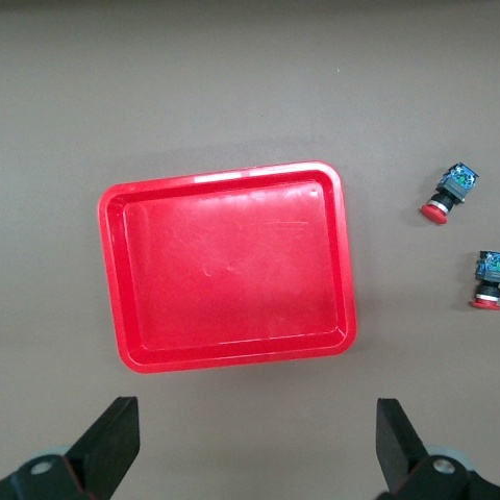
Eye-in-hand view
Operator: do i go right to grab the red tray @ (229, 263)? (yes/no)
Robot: No
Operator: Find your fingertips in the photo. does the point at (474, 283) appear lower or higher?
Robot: Higher
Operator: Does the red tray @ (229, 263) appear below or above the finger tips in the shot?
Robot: Above
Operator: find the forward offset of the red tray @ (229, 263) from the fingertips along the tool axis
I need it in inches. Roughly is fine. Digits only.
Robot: 16
